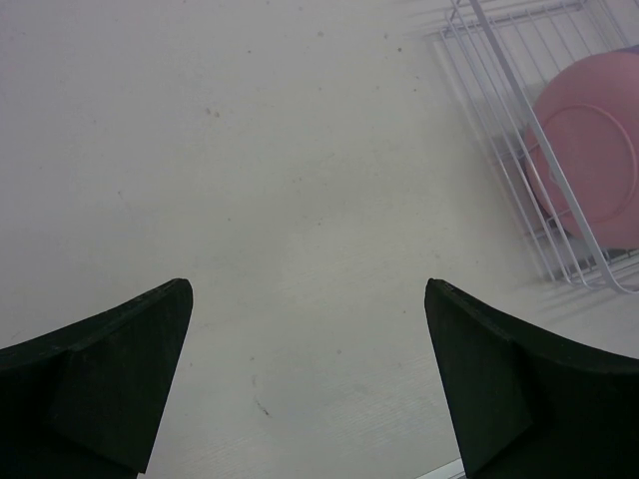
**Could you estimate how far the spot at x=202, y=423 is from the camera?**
38.0 centimeters

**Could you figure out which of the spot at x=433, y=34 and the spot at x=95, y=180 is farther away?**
the spot at x=433, y=34

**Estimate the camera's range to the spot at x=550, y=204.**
44.2 centimeters

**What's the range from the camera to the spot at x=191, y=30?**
47.8 centimeters

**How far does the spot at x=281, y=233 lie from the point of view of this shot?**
43.4 centimeters

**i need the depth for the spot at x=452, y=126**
49.6 centimeters

